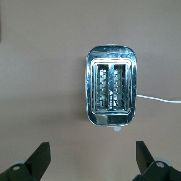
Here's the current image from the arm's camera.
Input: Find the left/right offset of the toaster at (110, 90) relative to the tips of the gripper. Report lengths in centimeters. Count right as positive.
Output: +3.7
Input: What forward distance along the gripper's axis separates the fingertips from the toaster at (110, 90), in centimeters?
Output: 27.9
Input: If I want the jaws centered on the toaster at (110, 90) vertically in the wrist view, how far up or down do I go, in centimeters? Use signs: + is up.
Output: +2.9
